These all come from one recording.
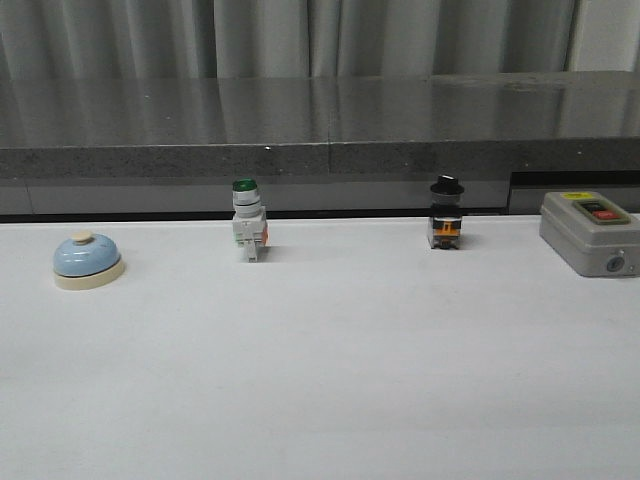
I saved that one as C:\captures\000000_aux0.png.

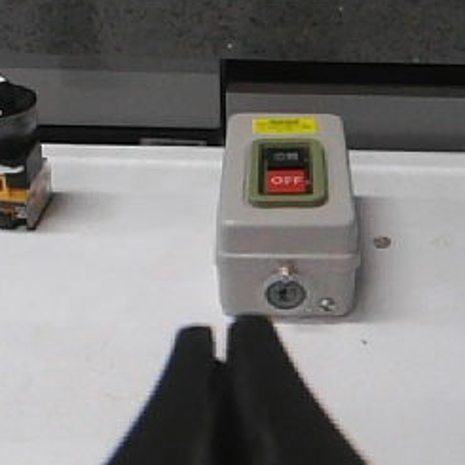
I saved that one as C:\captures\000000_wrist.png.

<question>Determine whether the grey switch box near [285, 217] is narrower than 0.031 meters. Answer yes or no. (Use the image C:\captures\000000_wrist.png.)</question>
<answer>no</answer>
